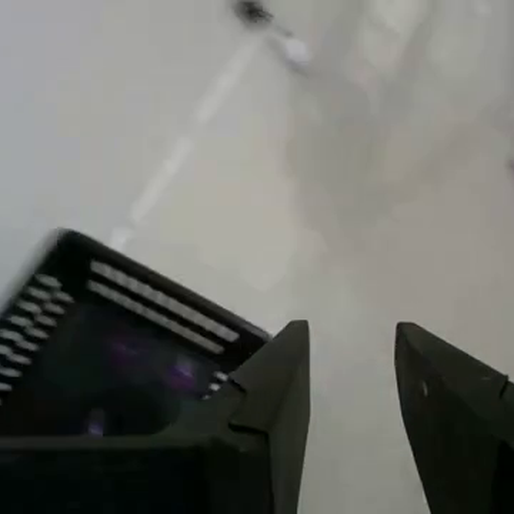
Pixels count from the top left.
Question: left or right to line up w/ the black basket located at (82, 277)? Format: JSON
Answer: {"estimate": "left"}

